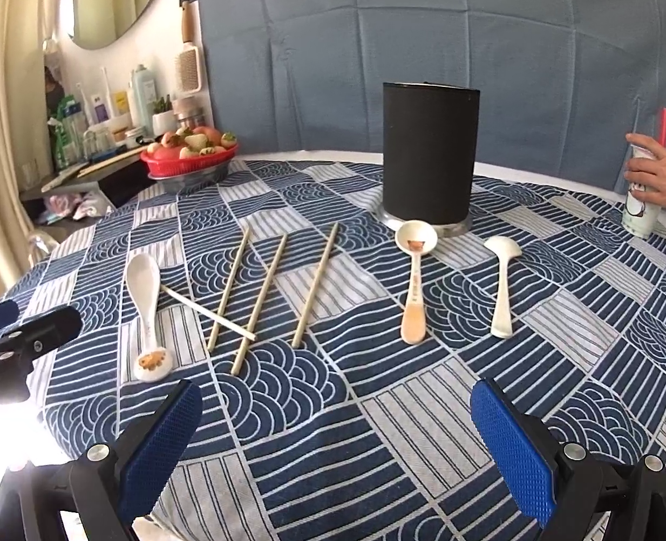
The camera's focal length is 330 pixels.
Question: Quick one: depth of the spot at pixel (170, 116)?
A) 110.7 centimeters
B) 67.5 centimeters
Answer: B) 67.5 centimeters

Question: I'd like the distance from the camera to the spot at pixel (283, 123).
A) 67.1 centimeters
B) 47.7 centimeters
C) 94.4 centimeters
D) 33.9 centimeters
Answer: A) 67.1 centimeters

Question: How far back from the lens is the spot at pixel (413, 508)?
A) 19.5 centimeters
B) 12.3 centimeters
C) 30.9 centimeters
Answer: B) 12.3 centimeters

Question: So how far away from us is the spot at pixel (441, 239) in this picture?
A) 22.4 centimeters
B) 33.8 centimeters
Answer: B) 33.8 centimeters

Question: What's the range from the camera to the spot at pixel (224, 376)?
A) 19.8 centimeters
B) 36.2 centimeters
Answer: A) 19.8 centimeters

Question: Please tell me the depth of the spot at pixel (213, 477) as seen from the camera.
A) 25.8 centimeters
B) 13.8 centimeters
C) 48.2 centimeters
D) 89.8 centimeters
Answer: B) 13.8 centimeters

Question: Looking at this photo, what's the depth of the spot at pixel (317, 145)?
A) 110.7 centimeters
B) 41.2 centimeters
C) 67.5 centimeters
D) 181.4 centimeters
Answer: C) 67.5 centimeters

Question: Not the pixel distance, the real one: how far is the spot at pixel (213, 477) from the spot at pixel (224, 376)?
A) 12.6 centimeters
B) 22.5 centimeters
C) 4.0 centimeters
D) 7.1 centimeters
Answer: D) 7.1 centimeters

